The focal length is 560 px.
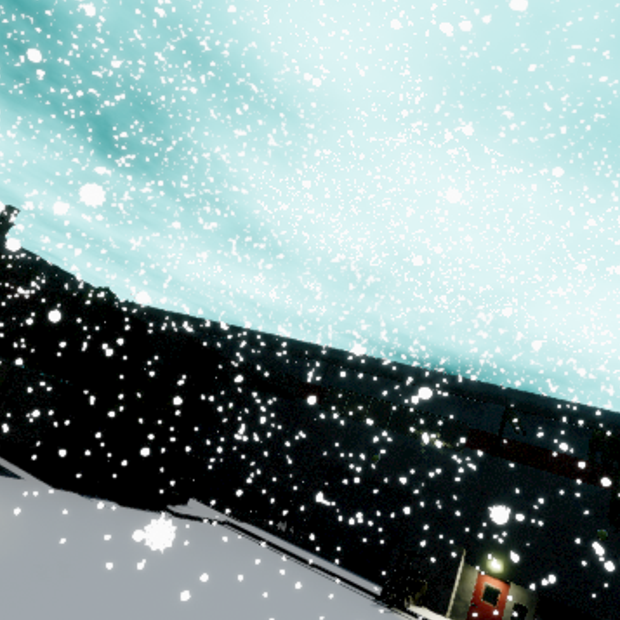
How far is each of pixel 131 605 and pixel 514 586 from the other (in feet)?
57.2

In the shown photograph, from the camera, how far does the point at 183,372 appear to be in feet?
103

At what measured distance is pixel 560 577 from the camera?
23.1 meters

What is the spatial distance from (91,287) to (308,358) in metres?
20.6

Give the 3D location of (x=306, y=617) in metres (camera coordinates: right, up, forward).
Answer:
(0.02, -9.70, 17.88)

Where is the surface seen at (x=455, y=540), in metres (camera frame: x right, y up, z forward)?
(6.97, -10.85, 25.73)

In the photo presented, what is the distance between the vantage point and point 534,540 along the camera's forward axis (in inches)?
950

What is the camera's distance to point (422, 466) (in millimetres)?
28249

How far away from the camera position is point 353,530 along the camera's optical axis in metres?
29.1

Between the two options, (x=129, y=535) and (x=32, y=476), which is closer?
(x=129, y=535)

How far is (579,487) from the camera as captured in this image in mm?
24021

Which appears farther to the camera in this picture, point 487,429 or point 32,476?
point 487,429

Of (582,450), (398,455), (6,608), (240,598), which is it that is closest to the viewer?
(6,608)

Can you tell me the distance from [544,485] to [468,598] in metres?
6.09

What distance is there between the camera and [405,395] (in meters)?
30.4

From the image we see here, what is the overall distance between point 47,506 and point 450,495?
1733cm

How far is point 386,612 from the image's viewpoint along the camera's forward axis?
22.9m

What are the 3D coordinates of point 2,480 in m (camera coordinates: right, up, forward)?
(-11.23, -6.34, 22.19)

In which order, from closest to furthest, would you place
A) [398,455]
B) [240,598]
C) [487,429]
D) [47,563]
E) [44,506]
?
[47,563]
[240,598]
[44,506]
[487,429]
[398,455]

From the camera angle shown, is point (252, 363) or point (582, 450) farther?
point (252, 363)

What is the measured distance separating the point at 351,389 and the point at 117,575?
734 inches

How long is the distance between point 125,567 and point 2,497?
5.76m

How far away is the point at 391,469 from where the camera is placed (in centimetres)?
2908
